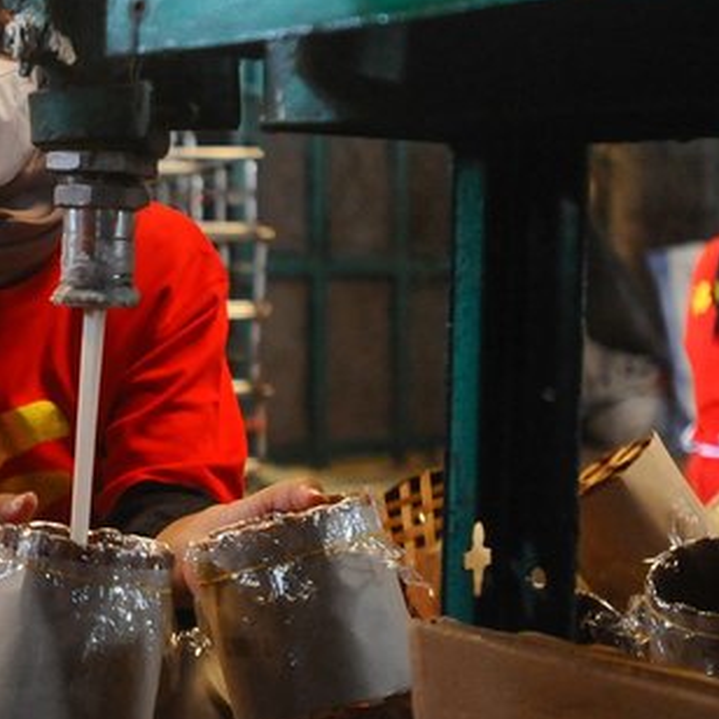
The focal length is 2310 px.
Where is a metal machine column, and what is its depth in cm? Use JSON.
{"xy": [514, 384], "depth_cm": 149.8}
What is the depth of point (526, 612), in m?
1.504
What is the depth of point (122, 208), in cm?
144.6
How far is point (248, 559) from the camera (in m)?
1.556
